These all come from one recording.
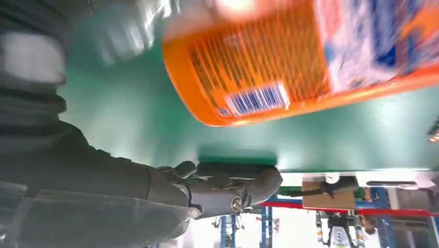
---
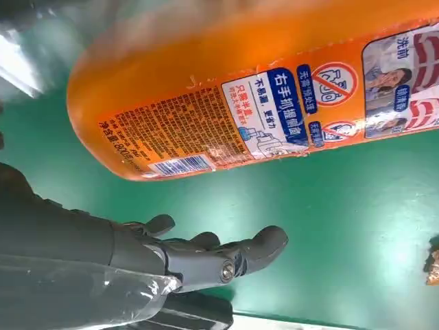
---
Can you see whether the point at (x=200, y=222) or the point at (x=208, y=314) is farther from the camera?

In this photo, of the point at (x=200, y=222) and the point at (x=208, y=314), the more distant one is the point at (x=208, y=314).

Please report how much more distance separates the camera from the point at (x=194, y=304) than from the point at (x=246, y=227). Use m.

Taking the point at (x=246, y=227) as the reference, the point at (x=194, y=304) is farther away by 0.290 meters.

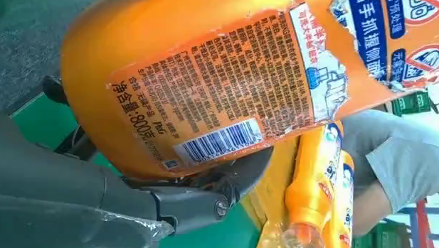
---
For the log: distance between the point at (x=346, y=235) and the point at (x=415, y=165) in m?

Straight-line distance, the point at (x=346, y=235) to the point at (x=415, y=165): 0.281 meters.

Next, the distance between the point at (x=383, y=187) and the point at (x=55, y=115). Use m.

A string stretched from the point at (x=383, y=187) to the point at (x=55, y=115) would measure 0.722 meters.

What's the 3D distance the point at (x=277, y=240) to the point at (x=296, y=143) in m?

Measured in 3D, the distance from the point at (x=277, y=240) to the point at (x=296, y=143) is 0.198 meters.

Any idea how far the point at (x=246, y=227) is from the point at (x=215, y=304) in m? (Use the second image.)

The actual distance between the point at (x=246, y=227) and the point at (x=215, y=304) is close to 0.387 meters.

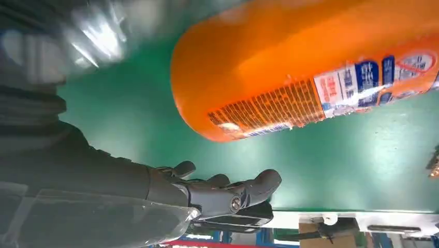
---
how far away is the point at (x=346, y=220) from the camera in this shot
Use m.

In camera coordinates, the point at (x=346, y=220) has a depth of 0.819 meters.

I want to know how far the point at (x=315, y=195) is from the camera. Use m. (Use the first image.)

From the lens, the point at (x=315, y=195) is about 1.074 meters away.

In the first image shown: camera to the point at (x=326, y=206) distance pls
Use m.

The point at (x=326, y=206) is at a depth of 1.047 meters.

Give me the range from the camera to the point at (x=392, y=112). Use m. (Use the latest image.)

Along the camera's viewing axis, the point at (x=392, y=112) is 0.236 meters out.

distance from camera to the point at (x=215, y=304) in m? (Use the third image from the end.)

As far as I can tell, the point at (x=215, y=304) is 0.661 meters from the camera.

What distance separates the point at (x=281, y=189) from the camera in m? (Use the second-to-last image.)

The range from the camera to the point at (x=281, y=189) is 0.522 meters.

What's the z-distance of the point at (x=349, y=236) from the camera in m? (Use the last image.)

In camera coordinates, the point at (x=349, y=236) has a depth of 0.933 meters.

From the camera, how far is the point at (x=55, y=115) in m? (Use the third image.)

The range from the camera to the point at (x=55, y=115) is 0.226 meters.

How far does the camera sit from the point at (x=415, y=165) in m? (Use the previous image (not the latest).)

The point at (x=415, y=165) sits 0.732 meters from the camera.

